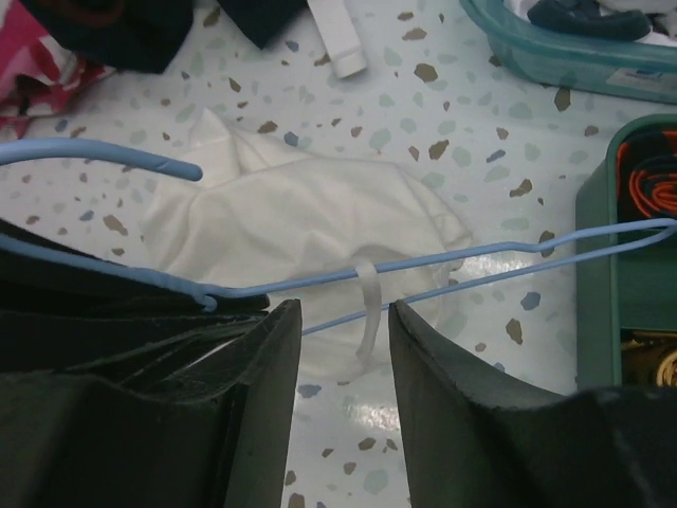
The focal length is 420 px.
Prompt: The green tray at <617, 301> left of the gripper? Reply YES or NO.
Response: NO

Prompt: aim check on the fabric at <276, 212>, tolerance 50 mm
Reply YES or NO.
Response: NO

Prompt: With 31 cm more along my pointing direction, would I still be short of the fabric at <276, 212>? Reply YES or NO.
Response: NO

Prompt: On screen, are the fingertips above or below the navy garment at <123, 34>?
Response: below

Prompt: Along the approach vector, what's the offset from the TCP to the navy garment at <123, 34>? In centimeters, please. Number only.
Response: 30.1

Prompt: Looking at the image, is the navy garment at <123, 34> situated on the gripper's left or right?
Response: left

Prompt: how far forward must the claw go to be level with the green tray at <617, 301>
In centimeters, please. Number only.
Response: 4.8

